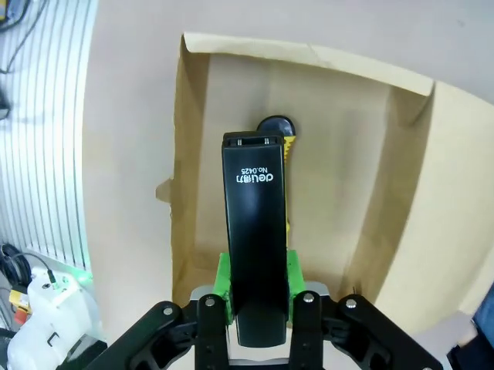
1. Does the stapler @ x=255, y=232 measure less than 0.06 metres from side to side?
1. Yes 2. No
1
